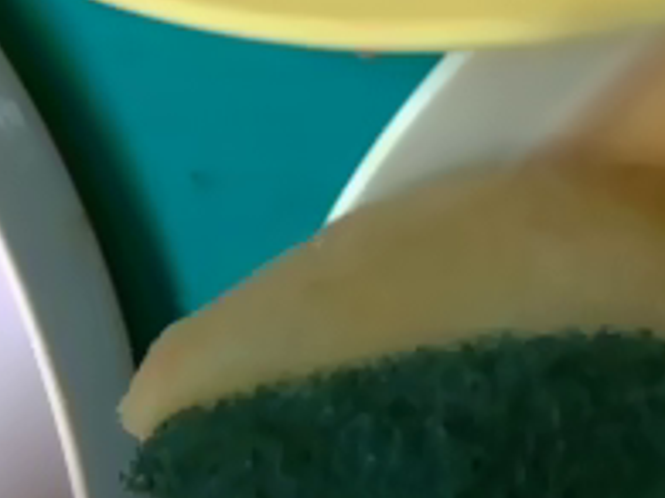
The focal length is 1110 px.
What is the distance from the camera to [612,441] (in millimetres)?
68

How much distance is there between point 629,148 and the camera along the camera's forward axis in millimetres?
90

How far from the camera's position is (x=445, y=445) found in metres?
0.070

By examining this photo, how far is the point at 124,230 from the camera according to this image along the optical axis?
0.146 metres

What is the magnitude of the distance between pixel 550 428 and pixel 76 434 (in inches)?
3.29

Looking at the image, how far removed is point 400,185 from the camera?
0.314 feet

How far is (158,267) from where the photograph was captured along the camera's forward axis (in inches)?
5.70

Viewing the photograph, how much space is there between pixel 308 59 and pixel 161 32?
20 millimetres

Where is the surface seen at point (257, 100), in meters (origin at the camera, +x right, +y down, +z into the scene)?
(-0.008, -0.016, 0.128)

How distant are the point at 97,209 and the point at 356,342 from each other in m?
0.079

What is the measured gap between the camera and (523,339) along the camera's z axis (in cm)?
7.1

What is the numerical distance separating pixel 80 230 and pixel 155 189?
0.011 metres

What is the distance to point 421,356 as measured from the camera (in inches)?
2.86

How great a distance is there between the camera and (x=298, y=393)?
0.075 meters

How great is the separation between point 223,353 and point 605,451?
0.029 meters

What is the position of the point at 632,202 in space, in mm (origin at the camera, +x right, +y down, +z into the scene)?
(23, -3, 81)

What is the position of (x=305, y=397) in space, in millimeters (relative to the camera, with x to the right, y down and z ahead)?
(-2, 10, 75)
